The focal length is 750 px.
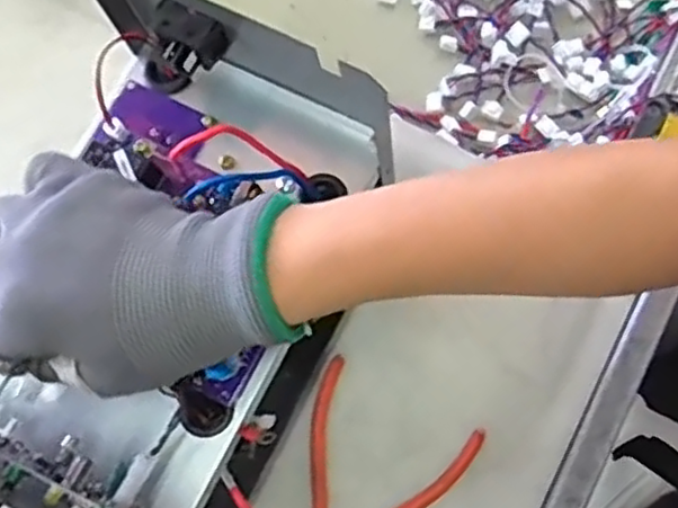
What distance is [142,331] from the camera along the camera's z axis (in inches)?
11.88

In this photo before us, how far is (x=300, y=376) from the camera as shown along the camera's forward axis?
0.499 metres

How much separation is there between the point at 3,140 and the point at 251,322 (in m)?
0.341

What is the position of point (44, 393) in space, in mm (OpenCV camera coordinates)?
(-141, 68, 386)

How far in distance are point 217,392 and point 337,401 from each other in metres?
0.146

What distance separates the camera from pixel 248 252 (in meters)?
0.295

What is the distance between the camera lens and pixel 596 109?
1.988 ft

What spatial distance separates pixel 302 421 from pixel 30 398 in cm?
17.1

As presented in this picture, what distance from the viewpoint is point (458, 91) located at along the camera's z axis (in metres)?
0.610

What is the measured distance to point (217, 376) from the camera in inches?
14.22

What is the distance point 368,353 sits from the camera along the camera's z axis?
49.8cm

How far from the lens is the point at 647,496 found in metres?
0.502

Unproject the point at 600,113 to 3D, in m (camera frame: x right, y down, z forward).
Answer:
(0.222, -0.119, 0.609)

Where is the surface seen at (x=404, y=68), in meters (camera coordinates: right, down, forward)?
(0.058, -0.156, 0.629)

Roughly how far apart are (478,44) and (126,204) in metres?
0.391

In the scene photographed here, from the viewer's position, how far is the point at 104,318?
0.989 feet

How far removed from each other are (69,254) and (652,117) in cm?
42.7

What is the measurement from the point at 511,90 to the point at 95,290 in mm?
414
